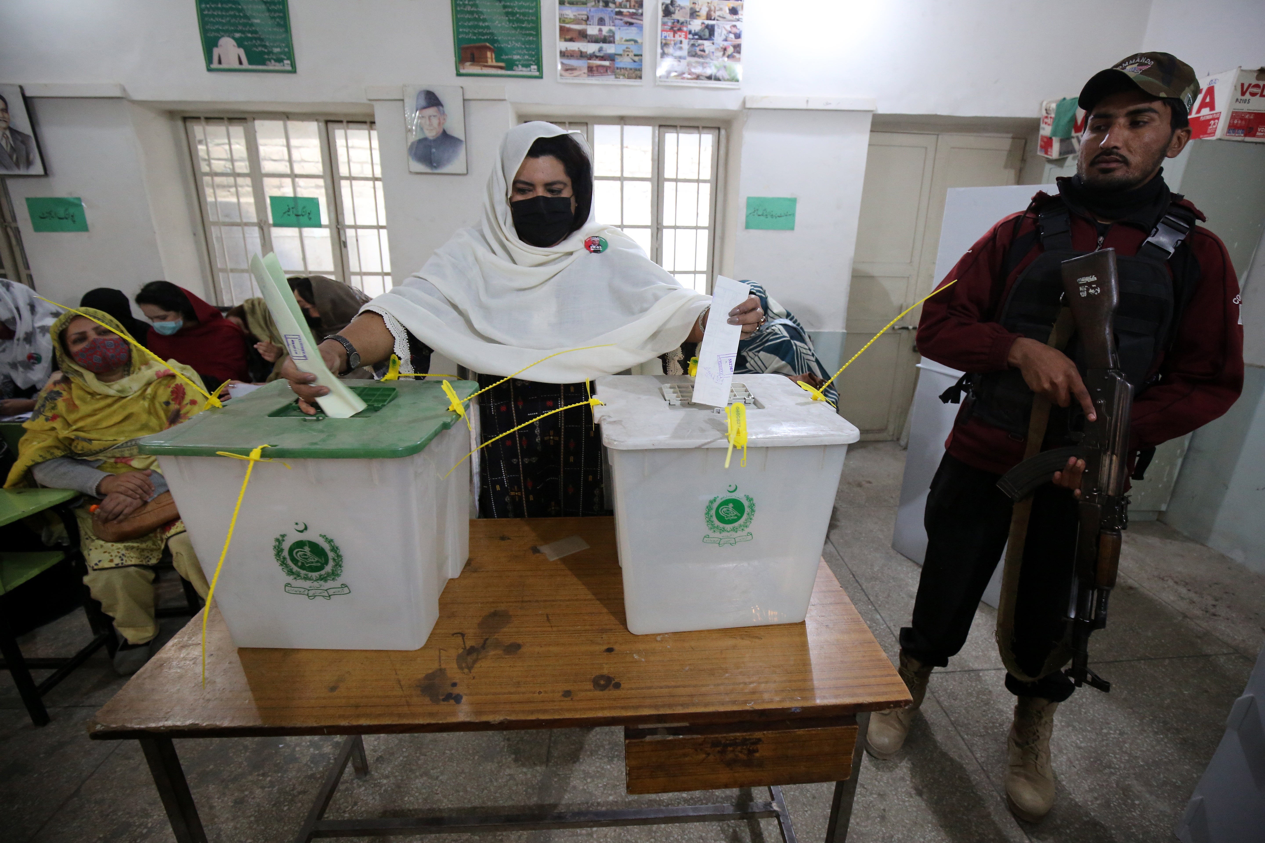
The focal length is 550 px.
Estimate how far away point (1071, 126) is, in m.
3.09
